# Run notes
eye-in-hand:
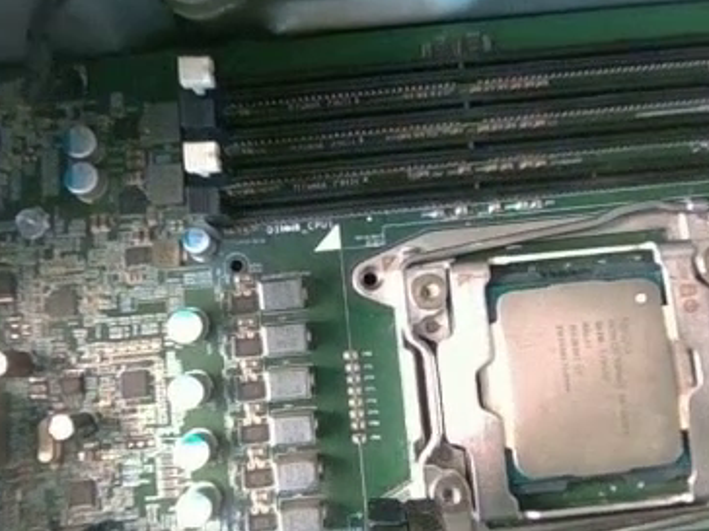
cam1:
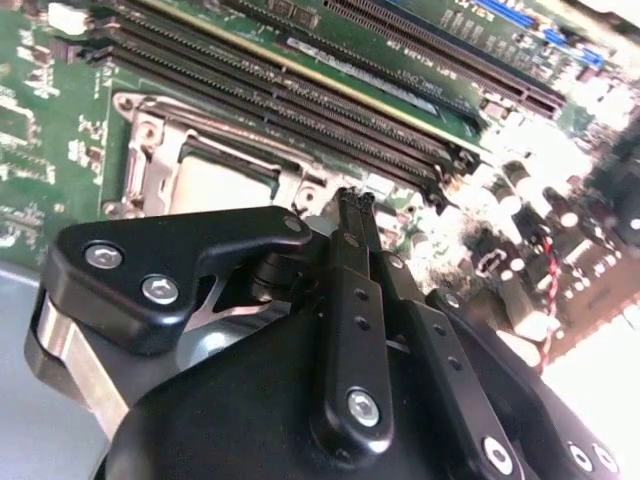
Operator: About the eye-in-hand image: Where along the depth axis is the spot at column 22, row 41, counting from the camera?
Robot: about 184 millimetres
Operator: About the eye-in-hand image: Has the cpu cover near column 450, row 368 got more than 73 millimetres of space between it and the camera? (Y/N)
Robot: Y
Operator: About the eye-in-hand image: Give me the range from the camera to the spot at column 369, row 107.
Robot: about 189 millimetres
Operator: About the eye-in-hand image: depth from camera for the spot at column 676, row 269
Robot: about 181 millimetres
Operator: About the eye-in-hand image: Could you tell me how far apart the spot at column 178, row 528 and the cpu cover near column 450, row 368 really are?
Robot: about 74 millimetres
